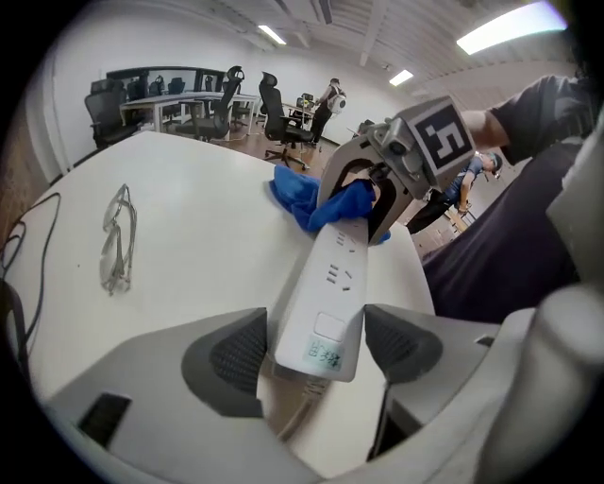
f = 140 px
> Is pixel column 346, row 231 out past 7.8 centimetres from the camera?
yes
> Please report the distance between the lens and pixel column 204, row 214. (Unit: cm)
~13.8 centimetres
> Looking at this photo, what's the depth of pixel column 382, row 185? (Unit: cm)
~17.1 centimetres
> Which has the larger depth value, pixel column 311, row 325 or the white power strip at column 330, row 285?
the white power strip at column 330, row 285
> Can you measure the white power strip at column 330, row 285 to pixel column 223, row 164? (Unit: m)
~0.260 metres
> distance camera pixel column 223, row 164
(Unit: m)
~0.210 metres
